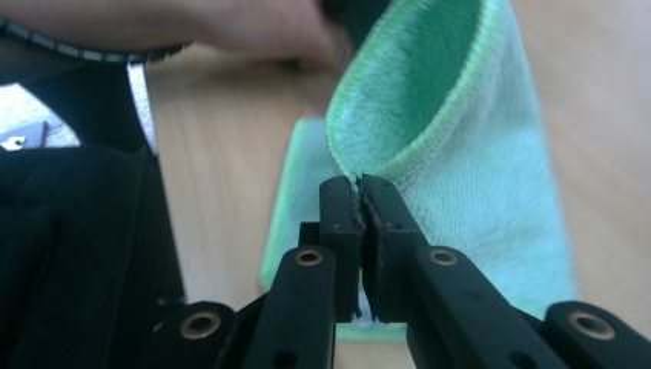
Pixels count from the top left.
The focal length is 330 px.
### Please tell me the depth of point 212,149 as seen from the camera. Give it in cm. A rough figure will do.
22 cm

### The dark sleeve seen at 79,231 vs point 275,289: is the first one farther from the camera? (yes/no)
yes

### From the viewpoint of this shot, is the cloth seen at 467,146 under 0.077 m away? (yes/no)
no

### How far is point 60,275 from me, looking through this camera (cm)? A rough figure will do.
19 cm

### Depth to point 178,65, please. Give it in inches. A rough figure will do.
11 in

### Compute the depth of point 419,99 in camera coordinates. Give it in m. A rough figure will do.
0.17 m

